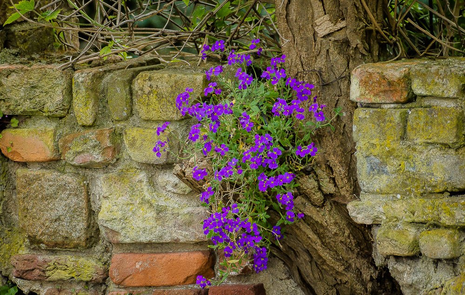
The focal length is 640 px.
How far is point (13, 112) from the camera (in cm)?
142.2
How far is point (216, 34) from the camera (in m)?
1.44
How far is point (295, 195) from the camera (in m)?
1.29
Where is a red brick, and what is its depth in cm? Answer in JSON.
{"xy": [161, 268], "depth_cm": 135.4}
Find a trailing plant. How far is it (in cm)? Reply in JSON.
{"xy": [248, 152], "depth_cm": 122.8}
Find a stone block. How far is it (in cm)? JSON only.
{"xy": [146, 212], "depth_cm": 135.6}
